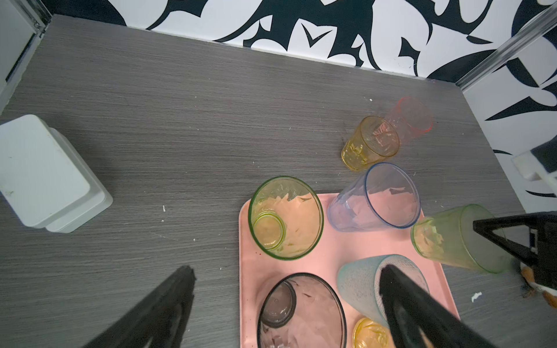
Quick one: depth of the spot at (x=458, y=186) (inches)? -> Depth: 19.3in.
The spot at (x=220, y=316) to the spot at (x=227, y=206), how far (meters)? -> roughly 0.147m
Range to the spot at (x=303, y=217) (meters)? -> 0.262m.
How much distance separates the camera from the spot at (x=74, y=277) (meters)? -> Close to 0.253m.
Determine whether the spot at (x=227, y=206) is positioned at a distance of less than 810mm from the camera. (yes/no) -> yes
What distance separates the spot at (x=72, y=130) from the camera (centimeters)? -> Close to 31.7cm.
